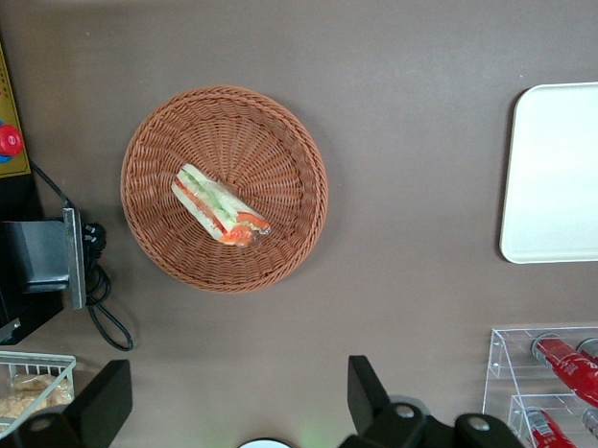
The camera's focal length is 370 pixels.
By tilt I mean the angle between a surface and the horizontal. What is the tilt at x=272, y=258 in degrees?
47°.
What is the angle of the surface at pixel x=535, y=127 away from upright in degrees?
89°.
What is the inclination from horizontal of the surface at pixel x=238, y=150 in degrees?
5°.
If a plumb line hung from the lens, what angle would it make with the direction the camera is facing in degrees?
14°.
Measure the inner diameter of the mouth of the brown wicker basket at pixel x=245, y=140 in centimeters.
27.5 cm.
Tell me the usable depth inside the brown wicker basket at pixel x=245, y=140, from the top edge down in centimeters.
4.0 cm.
